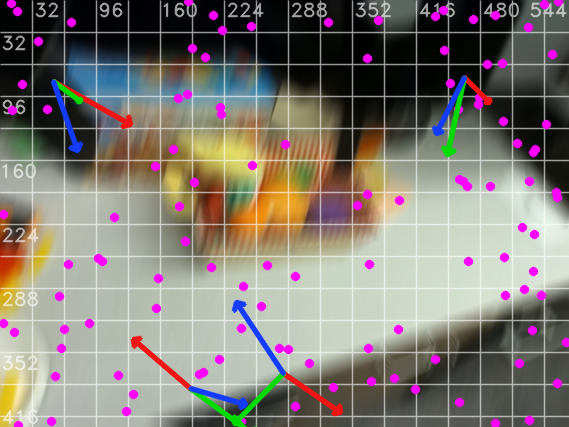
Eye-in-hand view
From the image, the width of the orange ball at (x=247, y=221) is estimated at 5.9 cm.
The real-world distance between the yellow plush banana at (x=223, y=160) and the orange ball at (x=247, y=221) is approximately 9.1 cm.
